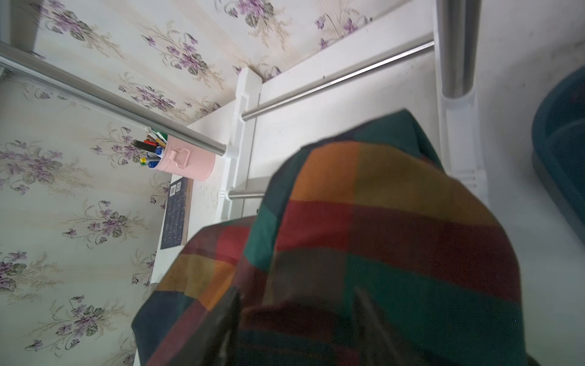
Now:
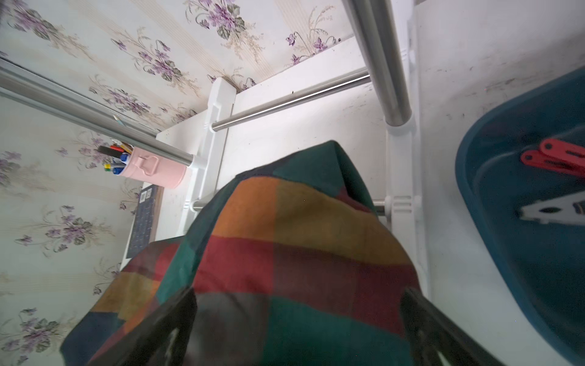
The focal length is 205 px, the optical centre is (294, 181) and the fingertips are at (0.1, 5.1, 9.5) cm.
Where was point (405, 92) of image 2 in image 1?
[474, 58]
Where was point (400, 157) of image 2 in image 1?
[460, 131]
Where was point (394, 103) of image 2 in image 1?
[460, 71]
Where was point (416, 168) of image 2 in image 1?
[477, 142]
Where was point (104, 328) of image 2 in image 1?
[171, 306]
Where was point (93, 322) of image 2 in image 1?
[160, 300]
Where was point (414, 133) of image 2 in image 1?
[473, 105]
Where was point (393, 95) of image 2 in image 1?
[461, 61]
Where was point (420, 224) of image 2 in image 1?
[485, 198]
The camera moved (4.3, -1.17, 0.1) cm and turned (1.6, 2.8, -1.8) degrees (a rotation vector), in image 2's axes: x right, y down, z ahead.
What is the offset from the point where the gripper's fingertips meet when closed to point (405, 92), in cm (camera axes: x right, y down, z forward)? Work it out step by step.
Match in image 1: (474, 58)
Lens distortion: small
Corrected for the turn = (474, 58) rotated by (-1.6, -2.8, 1.8) degrees = (458, 76)
Disparity in x = 458 - 405 = 53 px
Pixels from centre = 458 - 294 = 164 px
Depth = (focal length · move right - pixels from centre · move ahead) / disparity = (205 · 4.3 - 164 · 0.1) / 53 = (881.5 - 16.4) / 53 = 865.1 / 53 = 16.3 cm
Right of the camera ≈ 8.8 cm
Down from the camera ≈ -6.6 cm
Offset = (right, down, depth) - fingertips = (8.8, -6.6, 16.3) - (0.1, 5.1, 9.5) = (8.7, -11.7, 6.8) cm
If I closed now, would that point be between the fingertips? no
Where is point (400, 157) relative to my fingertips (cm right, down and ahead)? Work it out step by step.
Match in image 1: (460, 131)
Lens distortion: small
Corrected for the turn = (460, 131) rotated by (-1.6, -2.8, 1.8) degrees = (444, 144)
Disparity in x = 444 - 400 = 44 px
Pixels from centre = 444 - 294 = 150 px
Depth = (focal length · move right - pixels from centre · move ahead) / disparity = (205 · 4.3 - 150 · 0.1) / 44 = (881.5 - 15) / 44 = 866.5 / 44 = 19.7 cm
Right of the camera = (x - centre x) · depth / focal length = (400 - 294) · 19.7 / 205 = 10.2 cm
Down from the camera = (y - centre y) · depth / focal length = (157 - 181) · 19.7 / 205 = -2.3 cm
Offset = (right, down, depth) - fingertips = (10.2, -2.3, 19.7) - (0.1, 5.1, 9.5) = (10.1, -7.4, 10.2) cm
If I closed now, would that point be between the fingertips? no
